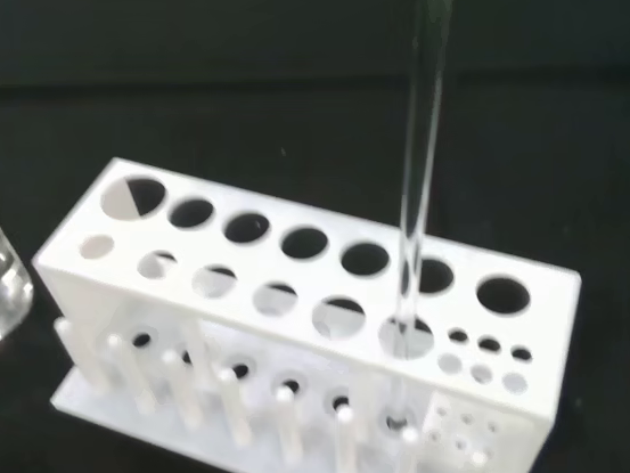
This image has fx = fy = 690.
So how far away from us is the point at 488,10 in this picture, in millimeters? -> 566 mm
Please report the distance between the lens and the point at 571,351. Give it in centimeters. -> 36.5 cm
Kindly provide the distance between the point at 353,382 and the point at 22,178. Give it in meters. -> 0.294 m
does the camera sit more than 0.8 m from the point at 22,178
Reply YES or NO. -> NO
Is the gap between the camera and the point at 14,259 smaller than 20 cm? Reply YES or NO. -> NO
